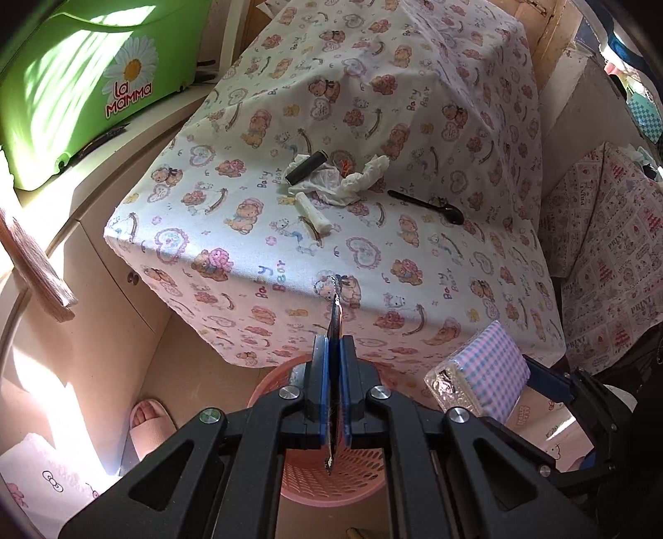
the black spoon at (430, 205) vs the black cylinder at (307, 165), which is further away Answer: the black spoon
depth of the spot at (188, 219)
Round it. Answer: about 20 centimetres
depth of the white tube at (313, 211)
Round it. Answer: about 23 centimetres
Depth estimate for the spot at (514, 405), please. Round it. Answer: about 10 centimetres
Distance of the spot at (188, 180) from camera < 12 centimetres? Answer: no
